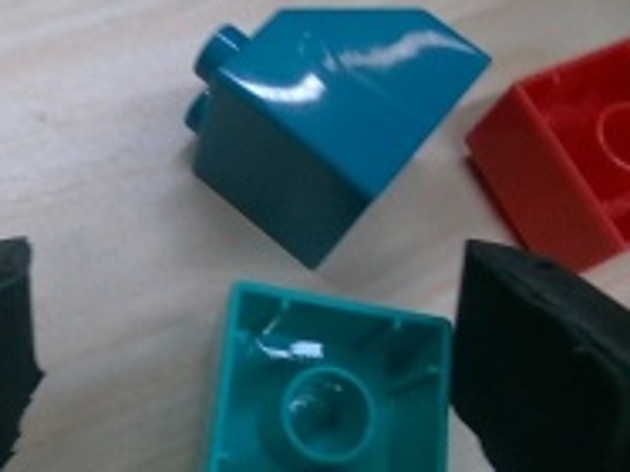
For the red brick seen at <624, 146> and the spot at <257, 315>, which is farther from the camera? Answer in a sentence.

Of the red brick seen at <624, 146> and the spot at <257, 315>, the camera is farther from the red brick seen at <624, 146>.

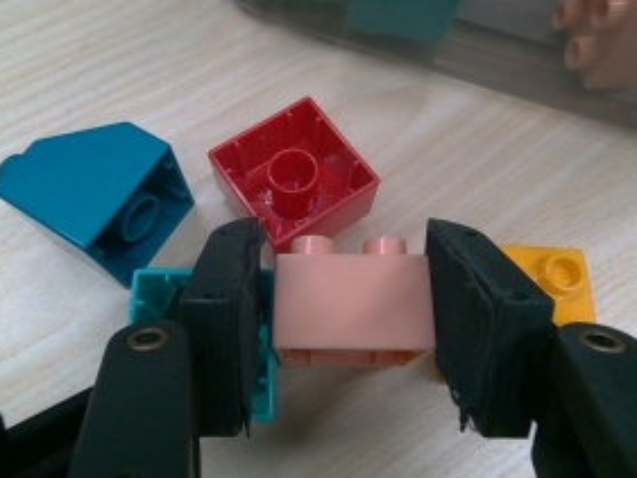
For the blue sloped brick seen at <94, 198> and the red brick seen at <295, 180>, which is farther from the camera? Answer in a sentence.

Of the blue sloped brick seen at <94, 198> and the red brick seen at <295, 180>, the camera is farther from the red brick.

